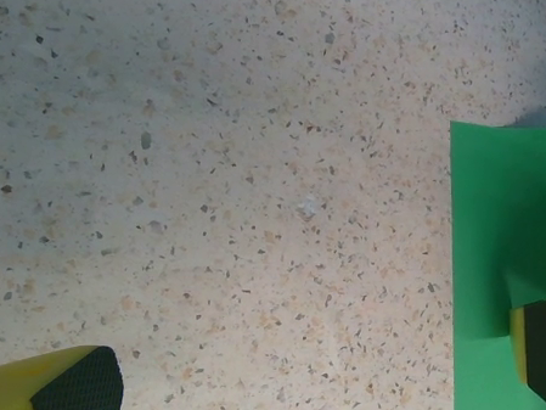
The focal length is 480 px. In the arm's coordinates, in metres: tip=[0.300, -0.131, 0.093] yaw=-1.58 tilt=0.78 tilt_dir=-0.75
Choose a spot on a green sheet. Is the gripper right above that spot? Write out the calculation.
Green sheet: at (541, 197)
Spot straight below the gripper: (210, 311)
Gap right in the picture ≈ 0.184 m
Gap up in the picture ≈ 0.048 m
Picture right, in the arm's axes = (cos(yaw), sin(yaw)) = (cos(-1.58), sin(-1.58)) = (-0.009, -1.000)
Picture up, in the arm's axes = (-sin(yaw), cos(yaw)) = (1.000, -0.009)
Move = gap right · picture right + gap up · picture up = 0.184 · (-0.009, -1.000) + 0.048 · (1.000, -0.009) = (0.046, -0.184) m
New position = tip + move = (0.300, -0.131) + (0.046, -0.184) = (0.346, -0.315) m
Distance to move = √(0.046² + (-0.184)²) = 0.190 m
Lined up (within 0.02 m)? 0.190 ≥ 0.02, so no
